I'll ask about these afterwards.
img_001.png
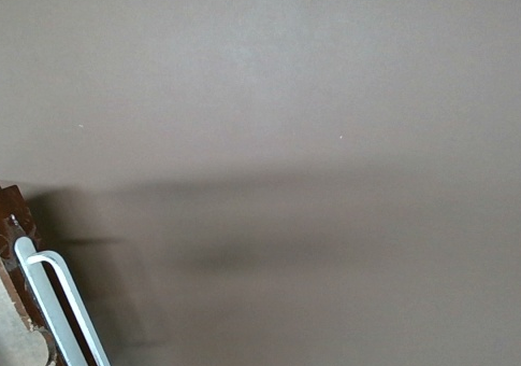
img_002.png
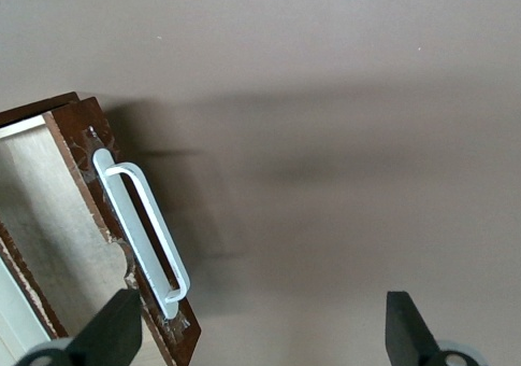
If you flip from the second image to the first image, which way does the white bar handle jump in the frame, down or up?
Down.

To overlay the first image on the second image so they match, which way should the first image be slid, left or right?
Right.

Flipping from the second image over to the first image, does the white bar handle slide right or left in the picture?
Left.

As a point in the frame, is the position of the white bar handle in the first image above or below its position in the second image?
Below.

